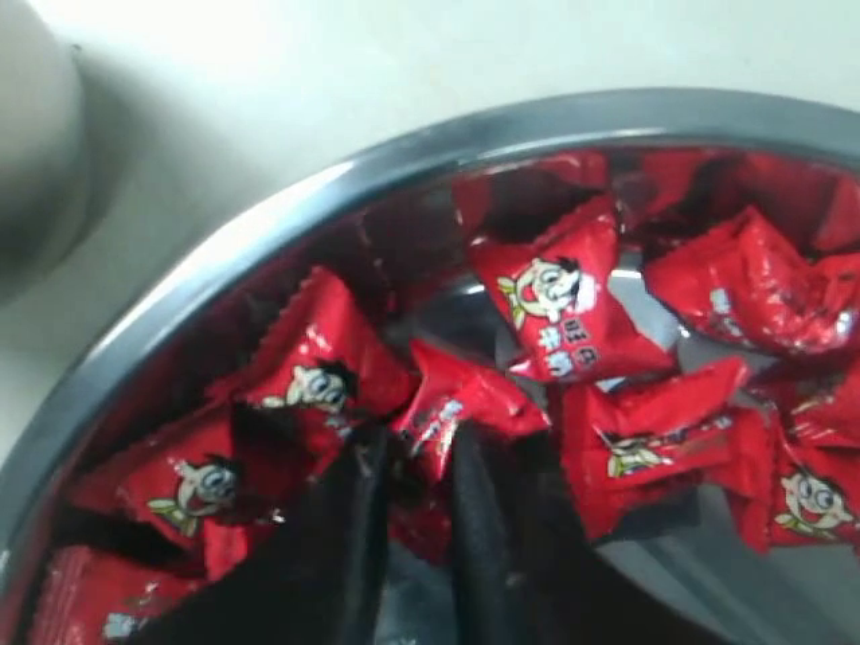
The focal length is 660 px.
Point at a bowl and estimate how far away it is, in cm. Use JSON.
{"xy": [378, 218], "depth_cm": 10.7}
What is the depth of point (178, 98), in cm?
14.7
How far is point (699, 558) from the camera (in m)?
0.140
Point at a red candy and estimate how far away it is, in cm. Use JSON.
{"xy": [578, 335], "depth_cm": 12.0}
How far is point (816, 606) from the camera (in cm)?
14.0
